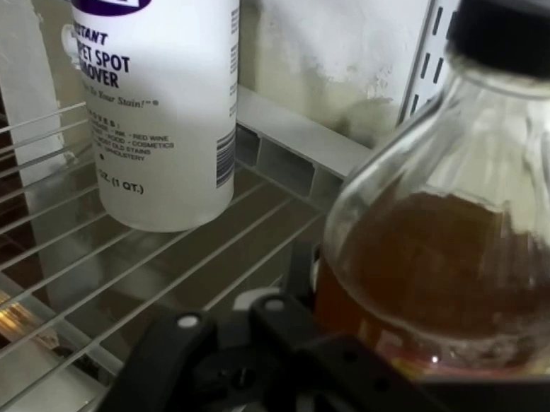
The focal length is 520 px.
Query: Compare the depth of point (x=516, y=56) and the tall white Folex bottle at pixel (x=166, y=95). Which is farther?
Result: The farther one is the tall white Folex bottle at pixel (x=166, y=95).
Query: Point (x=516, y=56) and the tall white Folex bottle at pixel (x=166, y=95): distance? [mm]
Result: Somewhere around 192 mm.
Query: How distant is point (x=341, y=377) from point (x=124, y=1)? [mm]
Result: It comes to 204 mm.
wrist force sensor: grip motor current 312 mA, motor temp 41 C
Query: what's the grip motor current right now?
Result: 312 mA
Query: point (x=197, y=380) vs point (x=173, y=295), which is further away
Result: Point (x=173, y=295) is deeper.
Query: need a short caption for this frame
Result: Two bottles on a wire shelf
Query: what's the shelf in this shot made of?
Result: It looks like white-coated metal wire.
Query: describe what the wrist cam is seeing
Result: A white spot remover bottle stands on a wire shelf, with a clear black-capped bottle of amber-brown liquid close up on the right and dark gripper parts at the bottom.
